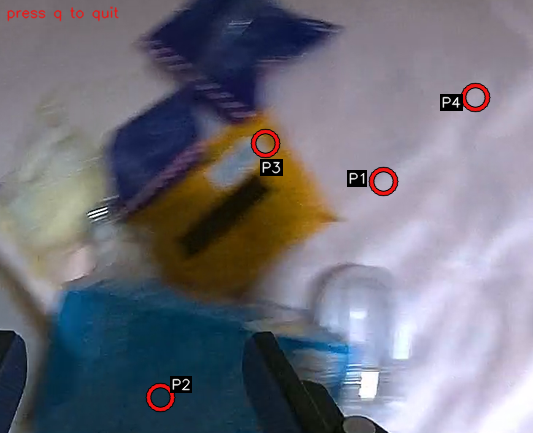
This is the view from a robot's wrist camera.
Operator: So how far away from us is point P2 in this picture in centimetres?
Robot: That's 12.8 centimetres.
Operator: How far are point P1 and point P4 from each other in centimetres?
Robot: Roughly 6.1 centimetres.
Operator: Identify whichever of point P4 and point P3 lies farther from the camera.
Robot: The more distant is point P3.
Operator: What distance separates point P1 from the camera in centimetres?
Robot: Looks like 20.0 centimetres.
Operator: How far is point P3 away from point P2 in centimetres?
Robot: The distance is about 13.2 centimetres.
